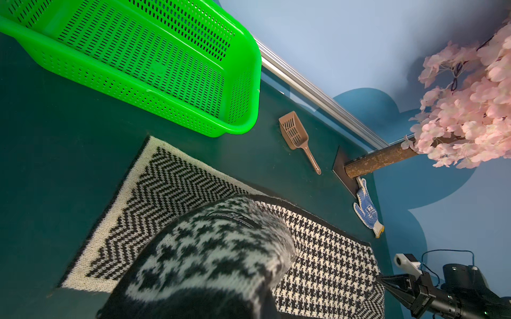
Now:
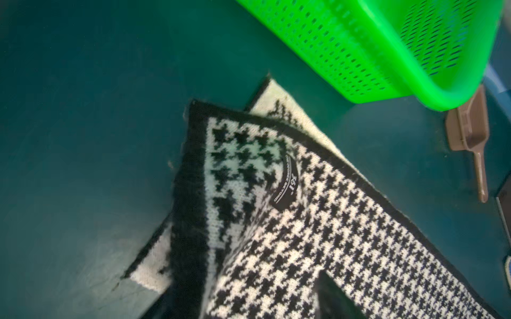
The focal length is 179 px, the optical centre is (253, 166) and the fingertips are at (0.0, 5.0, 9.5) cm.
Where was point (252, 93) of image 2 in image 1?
[140, 147]
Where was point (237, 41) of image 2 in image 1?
[122, 119]
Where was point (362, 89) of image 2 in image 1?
[208, 130]
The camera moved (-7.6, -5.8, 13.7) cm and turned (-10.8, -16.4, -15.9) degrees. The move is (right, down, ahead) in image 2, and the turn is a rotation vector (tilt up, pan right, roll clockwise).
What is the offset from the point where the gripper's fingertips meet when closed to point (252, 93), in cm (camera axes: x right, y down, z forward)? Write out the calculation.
Match in image 1: (140, 147)
Lens distortion: small
Corrected for the turn = (140, 147) rotated by (10.8, 16.4, 15.9) degrees = (211, 95)
Disparity in x = 211 - 252 = -41 px
Pixels from centre = 211 - 253 = -42 px
Depth = (focal length · move right - pixels from centre · move ahead) / disparity = (179 · (-7.6) - (-42) · 13.7) / (-41) = (-1360.4 - (-575.4)) / (-41) = -785 / (-41) = 19.1 cm
Right of the camera ≈ -0.1 cm
Down from the camera ≈ -7.3 cm
Offset = (right, down, depth) - fingertips = (-0.1, -7.3, 19.1) - (0.0, 5.0, 9.5) = (-0.1, -12.3, 9.6) cm
Between the fingers? no
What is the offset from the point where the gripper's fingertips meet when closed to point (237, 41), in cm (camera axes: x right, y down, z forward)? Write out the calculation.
Match in image 1: (122, 119)
Lens distortion: small
Corrected for the turn = (122, 119) rotated by (10.8, 16.4, 15.9) degrees = (201, 64)
Disparity in x = 201 - 237 = -36 px
Pixels from centre = 201 - 253 = -52 px
Depth = (focal length · move right - pixels from centre · move ahead) / disparity = (179 · (-7.6) - (-52) · 13.7) / (-36) = (-1360.4 - (-712.4)) / (-36) = -648 / (-36) = 18.0 cm
Right of the camera ≈ -1.6 cm
Down from the camera ≈ -11.9 cm
Offset = (right, down, depth) - fingertips = (-1.6, -11.9, 18.0) - (0.0, 5.0, 9.5) = (-1.6, -16.9, 8.5) cm
Between the fingers? no
